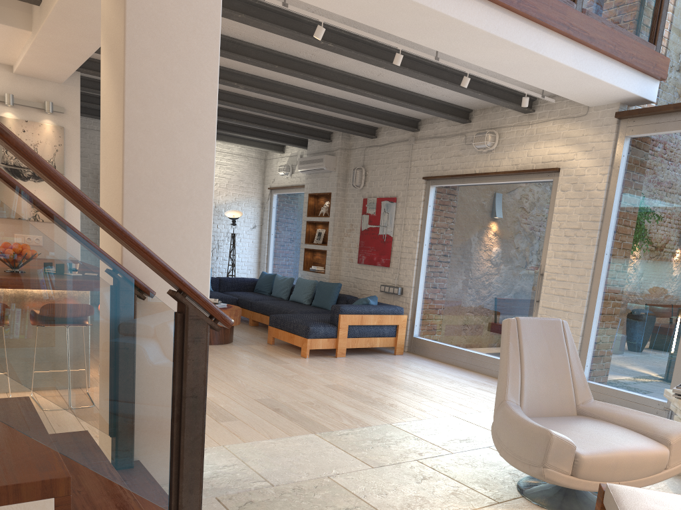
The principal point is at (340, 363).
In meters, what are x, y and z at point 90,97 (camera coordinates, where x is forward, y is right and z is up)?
(7.75, -3.35, 3.55)

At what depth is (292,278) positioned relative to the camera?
945 cm

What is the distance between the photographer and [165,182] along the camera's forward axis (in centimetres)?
279

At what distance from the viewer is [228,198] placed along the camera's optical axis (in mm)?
10757

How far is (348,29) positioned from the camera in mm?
4153

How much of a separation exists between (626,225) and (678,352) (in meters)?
1.29

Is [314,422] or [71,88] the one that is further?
[71,88]

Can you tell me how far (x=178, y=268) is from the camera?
291 cm

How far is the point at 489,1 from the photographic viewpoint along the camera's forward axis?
3938mm

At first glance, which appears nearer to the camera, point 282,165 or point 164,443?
point 164,443

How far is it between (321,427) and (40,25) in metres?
3.66

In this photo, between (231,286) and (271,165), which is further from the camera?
(271,165)

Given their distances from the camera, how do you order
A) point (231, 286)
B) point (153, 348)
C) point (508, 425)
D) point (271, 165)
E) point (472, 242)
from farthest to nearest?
point (271, 165)
point (231, 286)
point (472, 242)
point (508, 425)
point (153, 348)

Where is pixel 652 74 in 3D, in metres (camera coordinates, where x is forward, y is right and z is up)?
(5.10, 2.75, 2.54)

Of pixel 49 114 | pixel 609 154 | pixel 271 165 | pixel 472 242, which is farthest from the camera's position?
pixel 271 165

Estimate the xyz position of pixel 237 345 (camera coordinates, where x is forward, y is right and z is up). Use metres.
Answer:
(7.33, -1.30, 0.22)

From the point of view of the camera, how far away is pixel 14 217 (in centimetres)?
165

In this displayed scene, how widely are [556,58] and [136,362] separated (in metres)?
4.12

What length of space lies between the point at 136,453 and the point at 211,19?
2.09m

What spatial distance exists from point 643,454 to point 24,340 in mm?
2922

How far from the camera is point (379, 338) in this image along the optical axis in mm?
7450

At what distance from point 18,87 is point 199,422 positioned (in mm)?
5534

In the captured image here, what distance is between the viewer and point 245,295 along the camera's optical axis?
9557 millimetres
